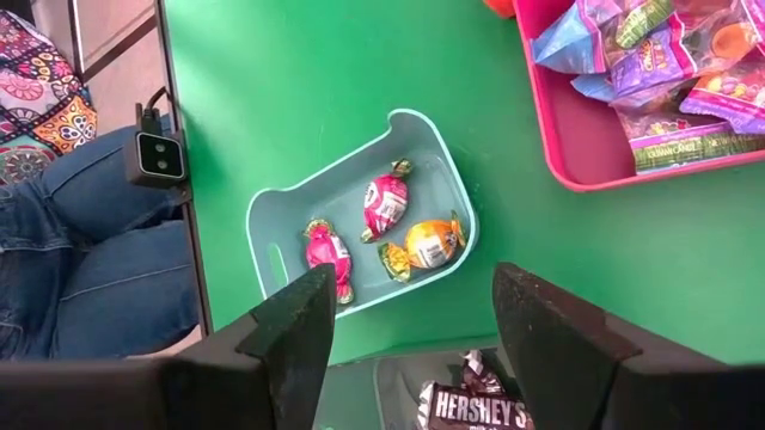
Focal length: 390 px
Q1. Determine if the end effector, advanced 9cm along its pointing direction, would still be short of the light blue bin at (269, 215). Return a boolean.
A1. true

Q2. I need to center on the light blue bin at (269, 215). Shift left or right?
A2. left

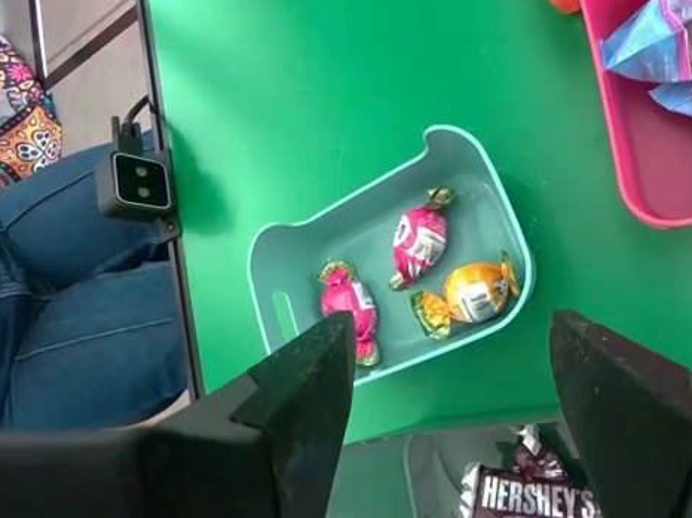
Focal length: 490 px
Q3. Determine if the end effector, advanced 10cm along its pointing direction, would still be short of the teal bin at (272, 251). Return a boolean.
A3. true

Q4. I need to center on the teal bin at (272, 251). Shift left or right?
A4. left

